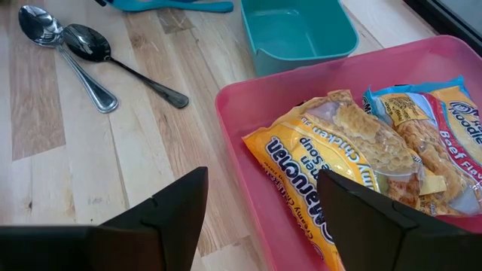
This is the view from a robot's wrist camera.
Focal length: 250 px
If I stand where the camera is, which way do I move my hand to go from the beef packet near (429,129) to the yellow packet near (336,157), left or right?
Left
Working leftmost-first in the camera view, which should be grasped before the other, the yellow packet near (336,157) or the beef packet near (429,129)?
The yellow packet
